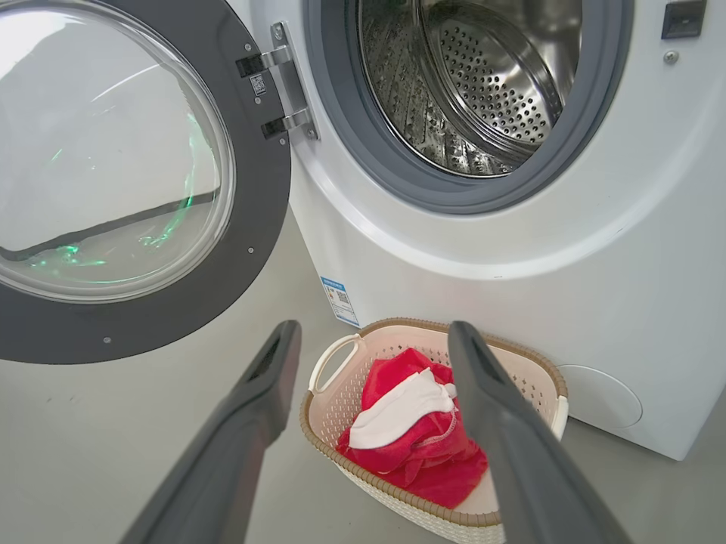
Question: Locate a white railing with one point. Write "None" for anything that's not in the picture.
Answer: None

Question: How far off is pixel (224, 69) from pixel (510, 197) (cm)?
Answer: ~33.6 cm.

